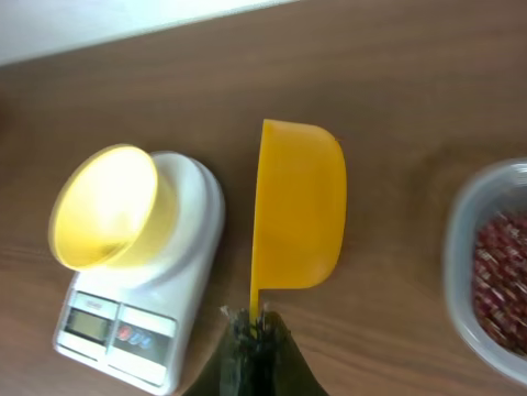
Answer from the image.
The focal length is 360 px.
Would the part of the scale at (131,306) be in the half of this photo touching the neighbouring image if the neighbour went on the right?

no

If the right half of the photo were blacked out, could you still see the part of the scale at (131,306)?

yes

